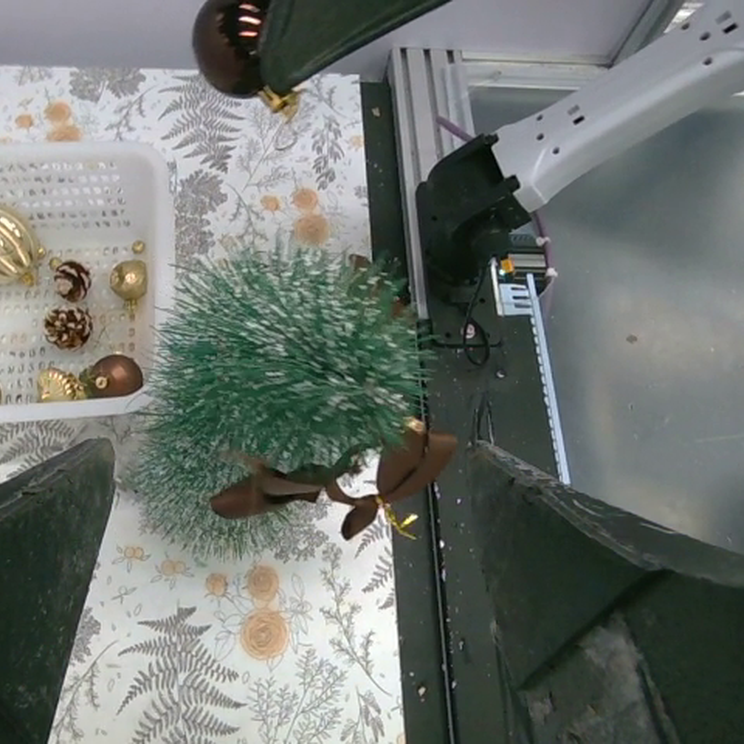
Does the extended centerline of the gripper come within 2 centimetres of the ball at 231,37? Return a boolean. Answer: False
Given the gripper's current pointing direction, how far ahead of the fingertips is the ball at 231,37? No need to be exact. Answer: 14 centimetres.
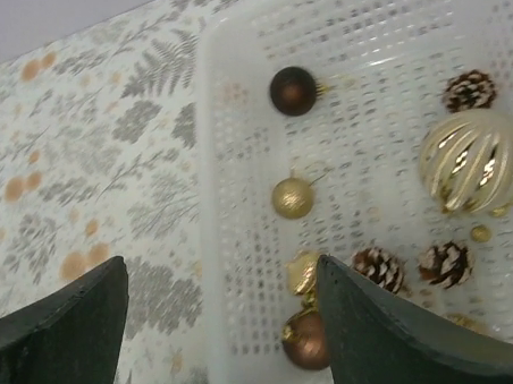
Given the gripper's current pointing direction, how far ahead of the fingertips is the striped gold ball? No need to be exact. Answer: 14 centimetres.
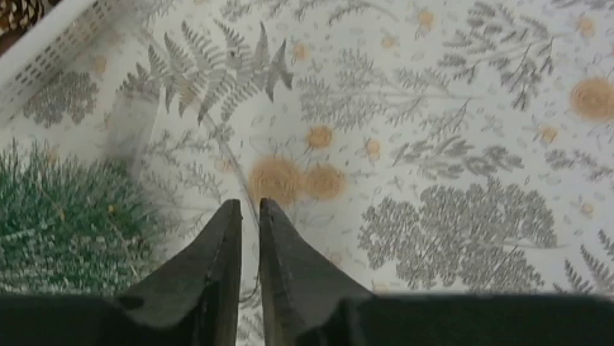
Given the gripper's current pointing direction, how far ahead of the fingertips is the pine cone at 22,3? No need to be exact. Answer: 29 centimetres.
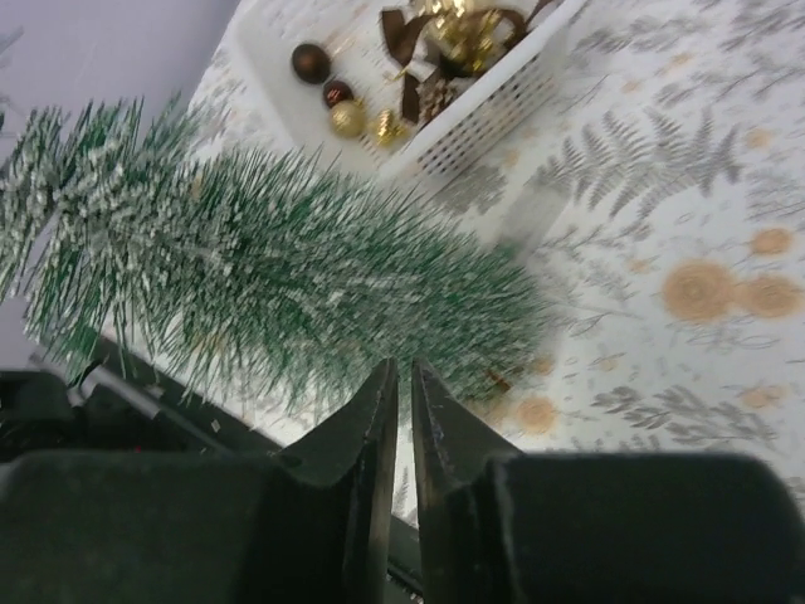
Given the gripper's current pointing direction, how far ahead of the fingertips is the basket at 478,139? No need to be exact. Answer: 30 centimetres.
